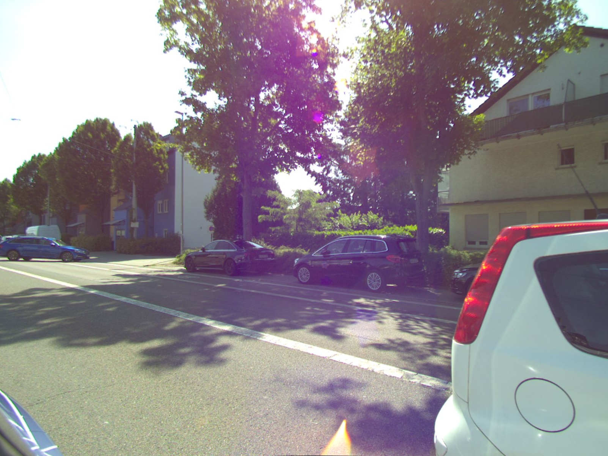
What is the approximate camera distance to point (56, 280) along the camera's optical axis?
511 inches

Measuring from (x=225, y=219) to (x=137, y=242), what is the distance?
10.8 m

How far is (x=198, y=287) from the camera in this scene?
37.8ft

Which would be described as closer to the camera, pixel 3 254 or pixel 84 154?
pixel 3 254

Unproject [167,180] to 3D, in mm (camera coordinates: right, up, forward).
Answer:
(-12883, 4357, 36472)

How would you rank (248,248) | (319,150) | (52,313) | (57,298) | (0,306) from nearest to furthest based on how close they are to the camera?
(52,313), (0,306), (57,298), (248,248), (319,150)

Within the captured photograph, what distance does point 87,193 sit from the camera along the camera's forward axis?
38141 mm

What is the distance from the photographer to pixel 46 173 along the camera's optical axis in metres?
48.4

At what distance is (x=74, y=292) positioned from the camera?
10.1 m

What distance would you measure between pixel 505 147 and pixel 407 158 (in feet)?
27.5

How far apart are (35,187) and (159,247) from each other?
32059 mm

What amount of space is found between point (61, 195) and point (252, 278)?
1663 inches

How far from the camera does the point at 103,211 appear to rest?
41.3 metres

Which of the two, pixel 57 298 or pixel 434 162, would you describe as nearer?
pixel 57 298

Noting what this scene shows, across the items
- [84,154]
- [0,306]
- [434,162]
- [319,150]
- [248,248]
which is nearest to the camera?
[0,306]

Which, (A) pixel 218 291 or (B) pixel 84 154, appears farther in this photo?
(B) pixel 84 154

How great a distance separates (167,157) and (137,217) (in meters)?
6.33

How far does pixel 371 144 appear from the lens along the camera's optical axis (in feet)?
42.8

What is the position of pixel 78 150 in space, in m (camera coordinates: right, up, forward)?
(-22.17, 7.44, 38.24)

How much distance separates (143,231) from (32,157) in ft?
99.8

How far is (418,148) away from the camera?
1213cm

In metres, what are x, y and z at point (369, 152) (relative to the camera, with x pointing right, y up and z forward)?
(2.29, 2.57, 13.12)

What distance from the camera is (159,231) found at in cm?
3691
